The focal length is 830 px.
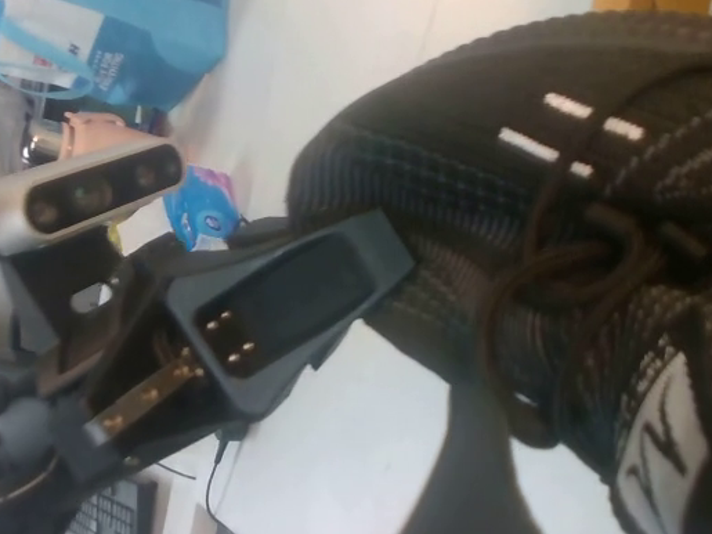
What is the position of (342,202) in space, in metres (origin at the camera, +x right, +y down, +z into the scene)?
(-0.004, -0.019, 0.246)

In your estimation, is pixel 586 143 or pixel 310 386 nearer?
pixel 586 143

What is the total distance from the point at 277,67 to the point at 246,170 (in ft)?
0.45

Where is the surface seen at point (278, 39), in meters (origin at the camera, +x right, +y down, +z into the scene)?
(-0.100, -0.295, 1.088)

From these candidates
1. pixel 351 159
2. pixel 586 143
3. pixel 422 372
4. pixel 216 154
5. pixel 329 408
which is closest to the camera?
pixel 586 143

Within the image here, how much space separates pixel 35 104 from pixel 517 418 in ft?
5.36

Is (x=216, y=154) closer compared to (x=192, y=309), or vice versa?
(x=192, y=309)

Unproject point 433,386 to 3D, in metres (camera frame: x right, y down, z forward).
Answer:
(0.063, 0.097, 0.671)

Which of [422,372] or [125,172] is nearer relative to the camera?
[125,172]

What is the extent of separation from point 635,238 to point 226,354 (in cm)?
12.7

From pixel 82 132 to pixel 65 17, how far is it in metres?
0.17

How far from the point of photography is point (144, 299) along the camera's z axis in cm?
26.7

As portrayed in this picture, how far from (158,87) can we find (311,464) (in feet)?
2.32

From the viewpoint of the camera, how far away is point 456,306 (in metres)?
0.23

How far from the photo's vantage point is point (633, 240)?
19.5 cm

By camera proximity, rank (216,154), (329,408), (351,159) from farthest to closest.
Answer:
(216,154)
(329,408)
(351,159)

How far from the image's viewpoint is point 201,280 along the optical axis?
25.5cm

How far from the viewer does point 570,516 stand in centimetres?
52.5

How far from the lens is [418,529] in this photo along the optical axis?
0.08m

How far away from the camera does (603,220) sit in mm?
201

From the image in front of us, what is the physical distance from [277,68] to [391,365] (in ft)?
1.65

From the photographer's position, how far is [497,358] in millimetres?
215

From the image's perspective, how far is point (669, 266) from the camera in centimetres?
19.2
